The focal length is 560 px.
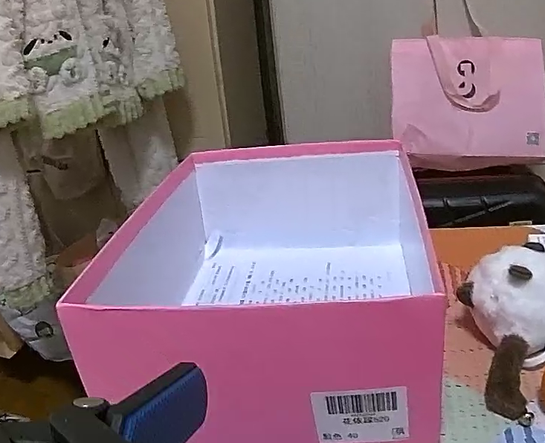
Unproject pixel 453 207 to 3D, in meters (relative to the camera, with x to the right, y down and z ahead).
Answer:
(0.340, -0.028, 1.008)

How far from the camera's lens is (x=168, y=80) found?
1.202 meters

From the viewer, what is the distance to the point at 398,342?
0.255m

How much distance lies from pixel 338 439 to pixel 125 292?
17.3cm

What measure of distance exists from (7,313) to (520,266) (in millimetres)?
1258

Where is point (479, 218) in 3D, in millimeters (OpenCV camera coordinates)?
(389, -7, 1001)

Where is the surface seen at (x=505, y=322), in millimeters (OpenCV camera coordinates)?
(154, 68, 344)

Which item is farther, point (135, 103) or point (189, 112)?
point (189, 112)

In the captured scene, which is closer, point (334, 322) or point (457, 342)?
point (334, 322)

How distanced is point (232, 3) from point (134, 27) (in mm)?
307

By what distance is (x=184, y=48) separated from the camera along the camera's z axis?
1.321 metres

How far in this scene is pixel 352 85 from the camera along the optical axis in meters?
1.173

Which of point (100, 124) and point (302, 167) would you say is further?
point (100, 124)

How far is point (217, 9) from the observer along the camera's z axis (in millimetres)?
1294

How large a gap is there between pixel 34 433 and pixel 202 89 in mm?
1321

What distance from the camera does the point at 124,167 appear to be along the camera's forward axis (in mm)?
1332

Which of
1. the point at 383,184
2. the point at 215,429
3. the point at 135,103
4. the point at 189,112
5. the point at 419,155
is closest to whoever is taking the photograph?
the point at 215,429

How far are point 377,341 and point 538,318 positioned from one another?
0.496ft

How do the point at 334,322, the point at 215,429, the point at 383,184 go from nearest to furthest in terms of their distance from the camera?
1. the point at 334,322
2. the point at 215,429
3. the point at 383,184

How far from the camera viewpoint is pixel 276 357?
0.878 feet

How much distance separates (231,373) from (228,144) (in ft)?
3.800

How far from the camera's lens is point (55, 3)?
3.082ft

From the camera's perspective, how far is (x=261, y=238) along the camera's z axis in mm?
556
